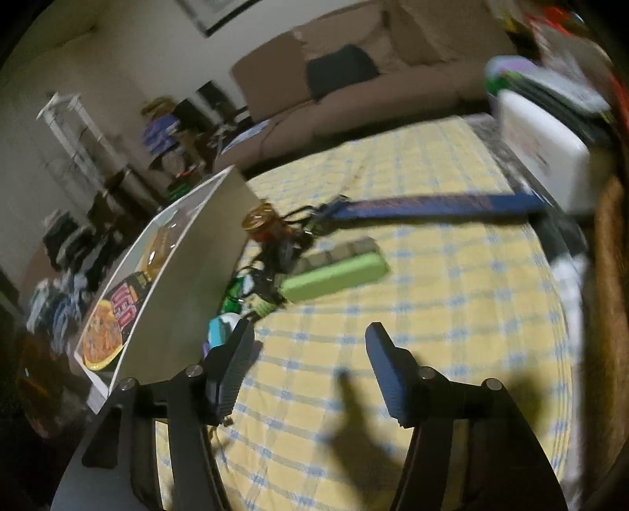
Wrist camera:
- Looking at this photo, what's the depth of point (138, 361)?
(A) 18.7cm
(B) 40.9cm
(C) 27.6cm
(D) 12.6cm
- (A) 18.7cm
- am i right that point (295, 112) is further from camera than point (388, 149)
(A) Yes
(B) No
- (A) Yes
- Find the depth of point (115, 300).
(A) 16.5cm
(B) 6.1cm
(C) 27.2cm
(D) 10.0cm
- (C) 27.2cm
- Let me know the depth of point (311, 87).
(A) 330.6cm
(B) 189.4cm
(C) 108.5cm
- (C) 108.5cm
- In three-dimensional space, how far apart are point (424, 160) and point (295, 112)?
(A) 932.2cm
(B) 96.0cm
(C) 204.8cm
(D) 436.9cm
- (B) 96.0cm
